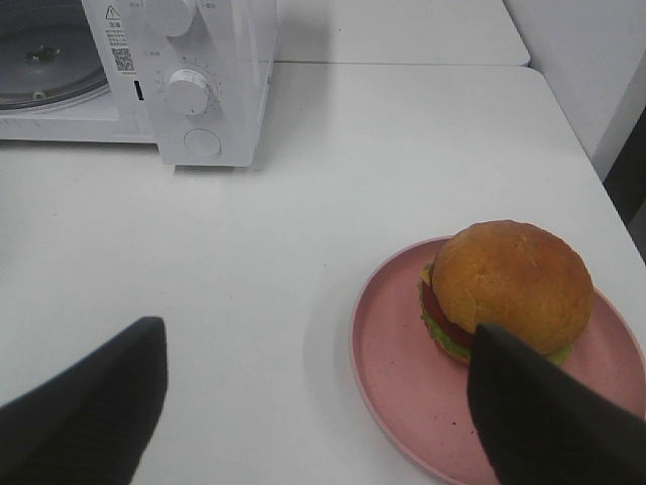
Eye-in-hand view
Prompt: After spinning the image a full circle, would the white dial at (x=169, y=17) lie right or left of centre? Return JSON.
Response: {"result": "left"}

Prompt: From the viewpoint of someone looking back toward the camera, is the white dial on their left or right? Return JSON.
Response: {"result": "right"}

